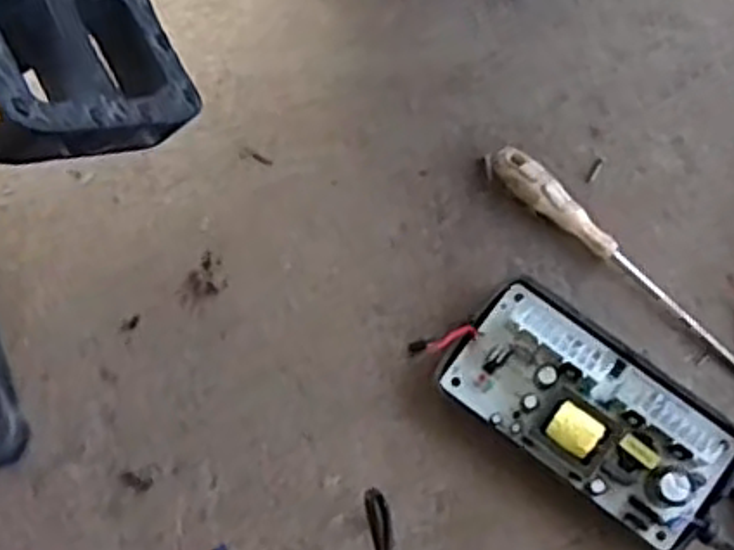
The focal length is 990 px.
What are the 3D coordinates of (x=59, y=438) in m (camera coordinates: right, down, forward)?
(-0.182, 0.097, 0.587)

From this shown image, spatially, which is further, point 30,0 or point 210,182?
point 210,182

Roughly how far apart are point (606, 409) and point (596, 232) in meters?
0.109

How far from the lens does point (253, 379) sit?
59.4 centimetres

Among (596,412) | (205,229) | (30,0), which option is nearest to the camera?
(30,0)

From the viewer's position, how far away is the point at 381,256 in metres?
0.611

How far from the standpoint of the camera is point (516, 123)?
63.7 cm

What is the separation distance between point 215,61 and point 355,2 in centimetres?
10.8

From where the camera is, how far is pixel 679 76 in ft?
2.105

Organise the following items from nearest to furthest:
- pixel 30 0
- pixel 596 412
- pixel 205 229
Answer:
pixel 30 0
pixel 596 412
pixel 205 229

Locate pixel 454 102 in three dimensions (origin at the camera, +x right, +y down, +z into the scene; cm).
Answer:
(5.7, -11.3, 64.7)

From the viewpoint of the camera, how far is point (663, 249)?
610 millimetres

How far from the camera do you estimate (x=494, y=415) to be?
571 mm

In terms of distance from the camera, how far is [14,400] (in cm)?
58.4

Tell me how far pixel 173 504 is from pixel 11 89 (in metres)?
0.342

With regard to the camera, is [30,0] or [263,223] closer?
[30,0]

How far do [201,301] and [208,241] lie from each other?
1.50 inches

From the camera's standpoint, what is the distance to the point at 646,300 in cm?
59.4

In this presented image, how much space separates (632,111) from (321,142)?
20.2 centimetres

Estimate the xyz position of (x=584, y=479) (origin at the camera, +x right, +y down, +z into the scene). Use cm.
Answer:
(12.2, 11.5, 54.6)

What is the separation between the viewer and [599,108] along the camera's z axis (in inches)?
25.16

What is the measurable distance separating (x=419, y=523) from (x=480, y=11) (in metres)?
0.336

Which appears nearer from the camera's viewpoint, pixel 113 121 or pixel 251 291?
pixel 113 121
